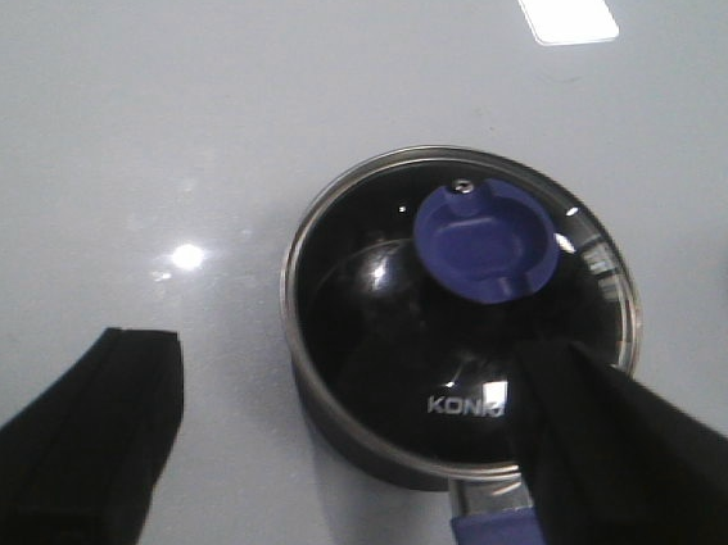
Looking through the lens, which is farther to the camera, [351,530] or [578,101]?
[578,101]

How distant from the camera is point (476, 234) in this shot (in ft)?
0.908

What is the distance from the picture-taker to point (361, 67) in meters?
0.495

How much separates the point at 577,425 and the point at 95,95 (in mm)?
456

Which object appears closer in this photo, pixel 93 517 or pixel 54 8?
pixel 93 517

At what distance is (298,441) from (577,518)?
29.2cm

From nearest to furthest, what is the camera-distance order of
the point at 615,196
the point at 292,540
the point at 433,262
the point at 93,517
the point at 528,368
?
the point at 93,517, the point at 528,368, the point at 433,262, the point at 292,540, the point at 615,196

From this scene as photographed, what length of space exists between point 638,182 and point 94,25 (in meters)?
0.437

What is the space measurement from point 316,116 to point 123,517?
415mm

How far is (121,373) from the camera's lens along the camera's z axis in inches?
3.67

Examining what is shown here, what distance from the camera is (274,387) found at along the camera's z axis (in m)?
0.372

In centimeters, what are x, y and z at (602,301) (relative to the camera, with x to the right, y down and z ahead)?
(11.7, 1.4, 31.5)

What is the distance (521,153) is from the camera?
1.540ft

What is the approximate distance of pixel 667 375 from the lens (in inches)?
15.67

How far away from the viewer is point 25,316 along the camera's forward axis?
0.375 m

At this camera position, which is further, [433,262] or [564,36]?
[564,36]

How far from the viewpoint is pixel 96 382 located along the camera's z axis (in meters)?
0.091

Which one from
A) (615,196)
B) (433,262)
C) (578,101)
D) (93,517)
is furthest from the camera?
(578,101)

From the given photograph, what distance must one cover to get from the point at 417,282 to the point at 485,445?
0.250ft

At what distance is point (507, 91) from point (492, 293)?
0.943 feet

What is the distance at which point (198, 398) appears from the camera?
1.196 feet

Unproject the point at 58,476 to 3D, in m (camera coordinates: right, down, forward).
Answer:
(-0.035, 0.024, 0.074)

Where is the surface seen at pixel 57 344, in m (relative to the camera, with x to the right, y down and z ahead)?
(-0.179, 0.042, 0.369)
